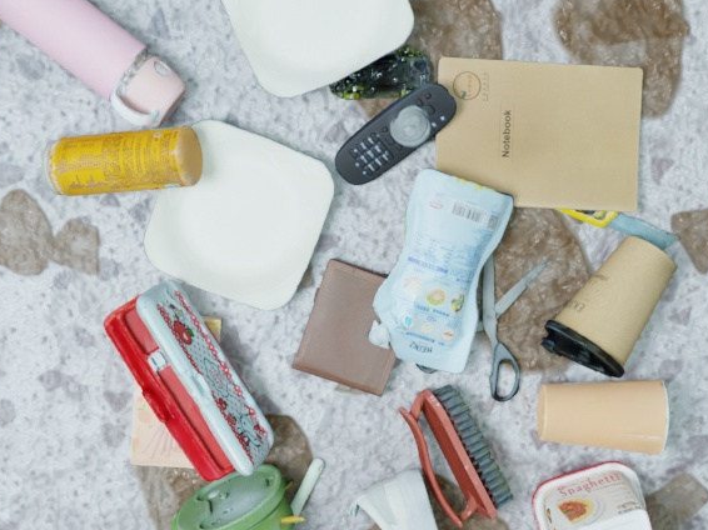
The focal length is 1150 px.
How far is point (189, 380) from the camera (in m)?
1.060
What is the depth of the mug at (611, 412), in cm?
117.6
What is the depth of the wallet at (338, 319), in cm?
117.2
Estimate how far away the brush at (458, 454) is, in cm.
117.7
